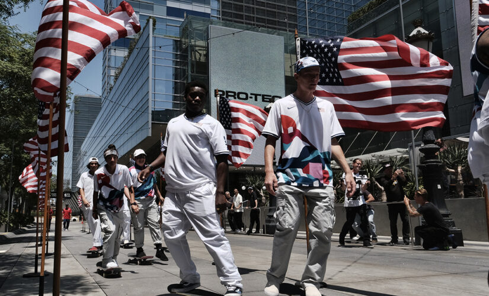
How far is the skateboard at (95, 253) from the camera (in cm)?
905.5
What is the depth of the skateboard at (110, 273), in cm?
563.7
